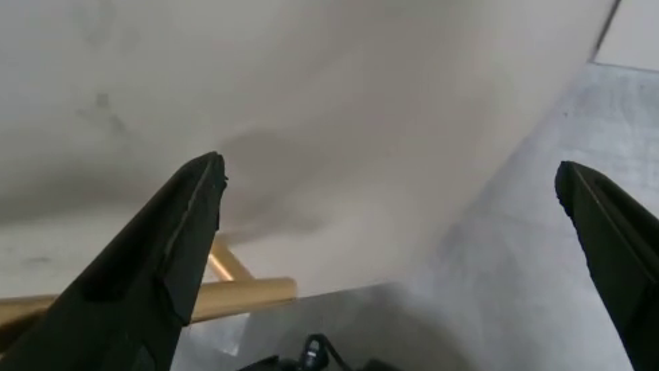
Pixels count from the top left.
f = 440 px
[request] Which is farther out, the spot at x=336, y=363 or the spot at x=471, y=237?
[reply] My answer is the spot at x=471, y=237.
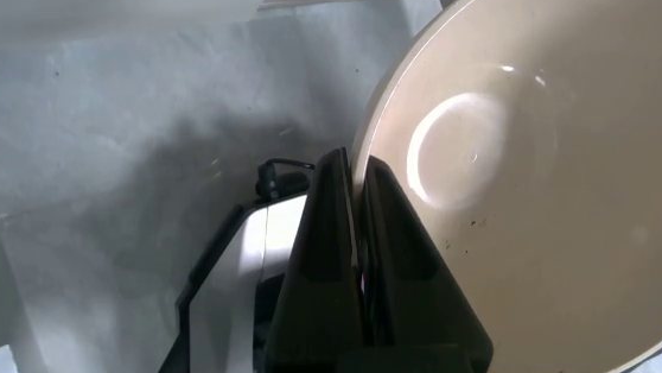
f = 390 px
[request] Which is farther out, the spot at x=319, y=144 or the spot at x=18, y=109?
[reply] My answer is the spot at x=319, y=144.
